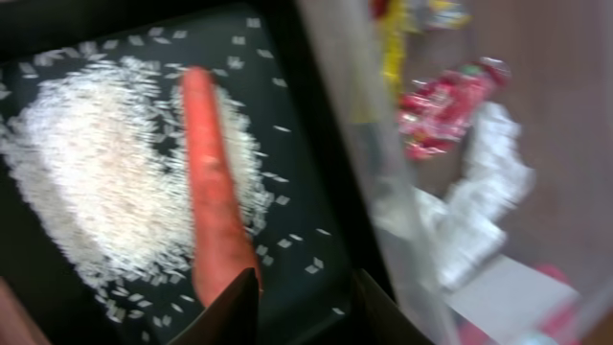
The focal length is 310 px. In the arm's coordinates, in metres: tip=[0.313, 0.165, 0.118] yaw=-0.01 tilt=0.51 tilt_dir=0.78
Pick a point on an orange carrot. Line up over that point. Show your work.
Orange carrot: pixel (224, 248)
Where the gripper would land: (241, 209)
Error right in the image ≈ -0.013 m
Error up in the image ≈ -0.019 m
Image right, in the arm's axes = (cos(yaw), sin(yaw)) = (cos(-0.01), sin(-0.01)) = (1.000, -0.010)
Image up, in the arm's axes = (-sin(yaw), cos(yaw)) = (0.010, 1.000)
Move = error right × image right + error up × image up = -0.013 × (1.000, -0.010) + (-0.019) × (0.010, 1.000) = (-0.013, -0.019) m
New position = tip + move = (0.313, 0.165) + (-0.013, -0.019) = (0.300, 0.146) m
Distance to move = √((-0.013)² + (-0.019)²) = 0.023 m
Lined up to begin with (within 0.02 m)? 0.023 ≥ 0.02, so no
